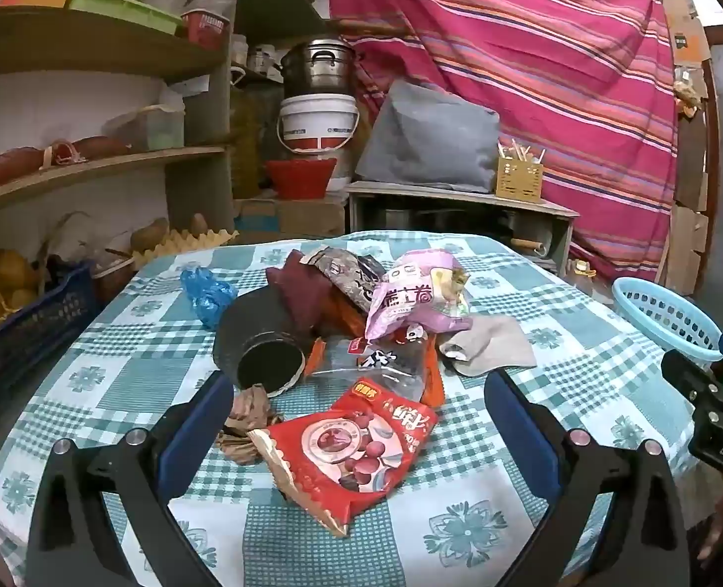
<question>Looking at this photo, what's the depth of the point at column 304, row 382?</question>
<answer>0.240 m</answer>
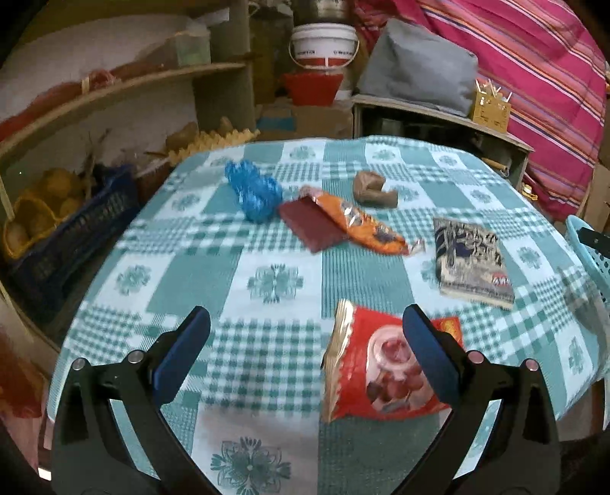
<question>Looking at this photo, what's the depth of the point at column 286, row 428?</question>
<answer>0.109 m</answer>
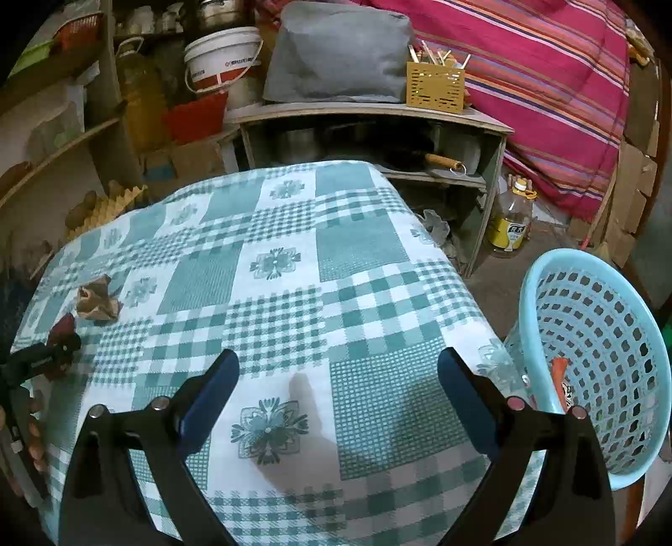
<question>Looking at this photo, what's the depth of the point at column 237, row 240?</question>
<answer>0.267 m</answer>
